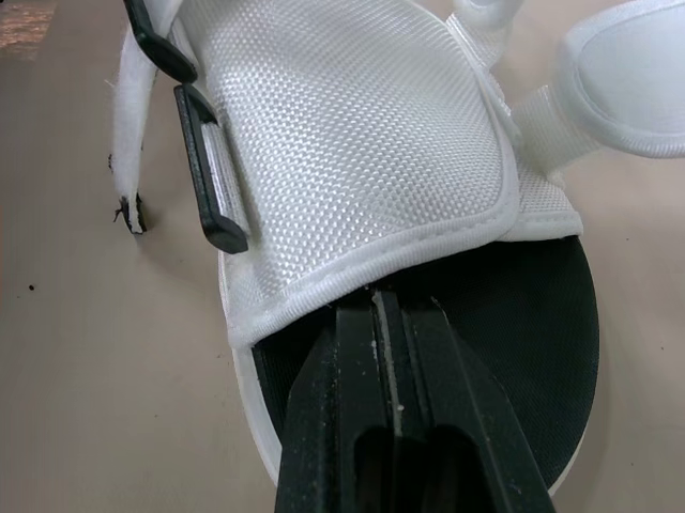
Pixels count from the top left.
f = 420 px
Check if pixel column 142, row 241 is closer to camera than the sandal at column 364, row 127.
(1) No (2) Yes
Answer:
1
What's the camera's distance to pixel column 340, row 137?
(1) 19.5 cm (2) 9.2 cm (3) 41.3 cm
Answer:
2
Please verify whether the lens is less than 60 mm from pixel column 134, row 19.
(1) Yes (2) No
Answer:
2
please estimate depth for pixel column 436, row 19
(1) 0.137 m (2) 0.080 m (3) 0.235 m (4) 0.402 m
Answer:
1
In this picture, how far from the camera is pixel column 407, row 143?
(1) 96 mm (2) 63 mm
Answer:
1
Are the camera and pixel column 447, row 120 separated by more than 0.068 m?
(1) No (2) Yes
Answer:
2
